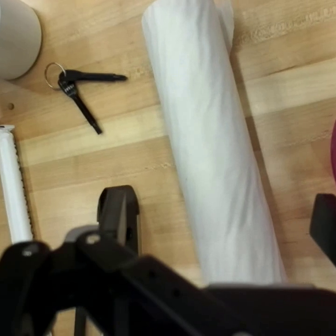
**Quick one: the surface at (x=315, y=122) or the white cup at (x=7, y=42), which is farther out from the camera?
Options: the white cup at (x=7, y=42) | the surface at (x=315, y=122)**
the white cup at (x=7, y=42)

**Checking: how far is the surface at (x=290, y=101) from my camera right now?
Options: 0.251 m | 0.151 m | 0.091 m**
0.251 m

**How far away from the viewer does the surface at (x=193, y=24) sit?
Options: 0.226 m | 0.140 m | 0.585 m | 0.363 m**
0.226 m

